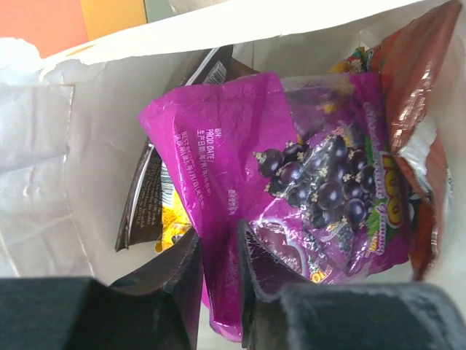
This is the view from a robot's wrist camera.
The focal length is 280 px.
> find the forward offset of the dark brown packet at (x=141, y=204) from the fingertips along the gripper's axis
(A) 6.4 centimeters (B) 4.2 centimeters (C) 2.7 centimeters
B
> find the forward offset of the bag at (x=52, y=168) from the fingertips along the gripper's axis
2.3 centimeters
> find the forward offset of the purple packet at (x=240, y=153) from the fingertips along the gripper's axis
1.7 centimeters
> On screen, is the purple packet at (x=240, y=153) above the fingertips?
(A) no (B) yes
B
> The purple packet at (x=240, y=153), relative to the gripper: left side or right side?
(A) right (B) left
A
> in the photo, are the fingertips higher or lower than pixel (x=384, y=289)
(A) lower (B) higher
B
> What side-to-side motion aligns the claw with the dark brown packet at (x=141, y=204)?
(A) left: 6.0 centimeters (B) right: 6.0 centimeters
A
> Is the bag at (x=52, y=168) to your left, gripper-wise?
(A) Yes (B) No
A
